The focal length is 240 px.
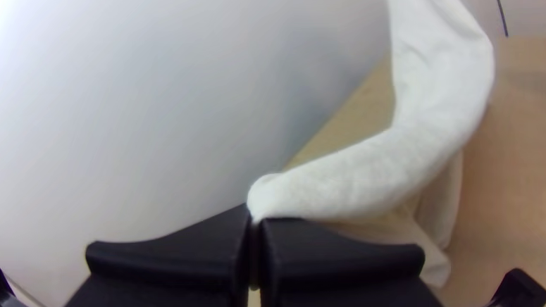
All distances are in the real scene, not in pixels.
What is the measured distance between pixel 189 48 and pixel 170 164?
1.011ft

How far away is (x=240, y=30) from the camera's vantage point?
2.023ft

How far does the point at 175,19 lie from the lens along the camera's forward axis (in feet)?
1.72

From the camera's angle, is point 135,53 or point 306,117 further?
point 306,117

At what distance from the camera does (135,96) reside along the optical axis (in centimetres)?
51.7

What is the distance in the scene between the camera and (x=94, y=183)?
0.49m

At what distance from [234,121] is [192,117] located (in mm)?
118

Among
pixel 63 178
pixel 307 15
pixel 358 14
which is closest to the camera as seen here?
pixel 63 178

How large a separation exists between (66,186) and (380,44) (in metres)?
1.23

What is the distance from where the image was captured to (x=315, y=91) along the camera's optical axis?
76.9cm

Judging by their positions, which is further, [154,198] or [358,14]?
[358,14]

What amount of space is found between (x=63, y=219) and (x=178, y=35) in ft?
1.94

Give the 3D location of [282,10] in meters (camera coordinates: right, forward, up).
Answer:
(0.038, 0.668, 0.445)

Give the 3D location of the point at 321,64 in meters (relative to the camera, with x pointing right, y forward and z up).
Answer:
(0.166, 0.766, 0.296)

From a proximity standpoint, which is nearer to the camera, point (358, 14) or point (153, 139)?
point (153, 139)

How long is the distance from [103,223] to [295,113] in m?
0.65

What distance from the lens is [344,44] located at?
806mm

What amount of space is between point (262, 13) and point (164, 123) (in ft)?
1.40

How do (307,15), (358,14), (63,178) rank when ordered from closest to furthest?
(63,178), (307,15), (358,14)

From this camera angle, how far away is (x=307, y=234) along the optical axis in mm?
68

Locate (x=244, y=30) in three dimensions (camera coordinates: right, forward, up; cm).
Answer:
(-7.7, 62.2, 34.7)

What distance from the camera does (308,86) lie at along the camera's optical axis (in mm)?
753

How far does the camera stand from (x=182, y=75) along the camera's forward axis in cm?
56.6
